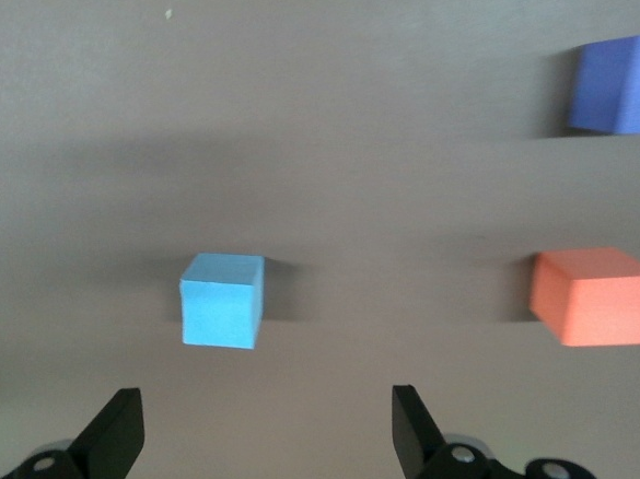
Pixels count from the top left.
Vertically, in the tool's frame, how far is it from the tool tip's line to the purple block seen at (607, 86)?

up: 5.9 inches

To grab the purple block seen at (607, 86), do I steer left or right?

right

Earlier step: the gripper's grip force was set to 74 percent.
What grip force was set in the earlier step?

The grip force was set to 74 percent.

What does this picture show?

Three coloured blocks, one light blue, one darker blue and one orange, sit apart on a plain grey surface, with two black gripper fingers at the bottom edge.

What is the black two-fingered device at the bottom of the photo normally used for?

It is used for grasping and holding objects.

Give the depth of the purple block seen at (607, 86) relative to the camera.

11.3 inches

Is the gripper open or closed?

Open

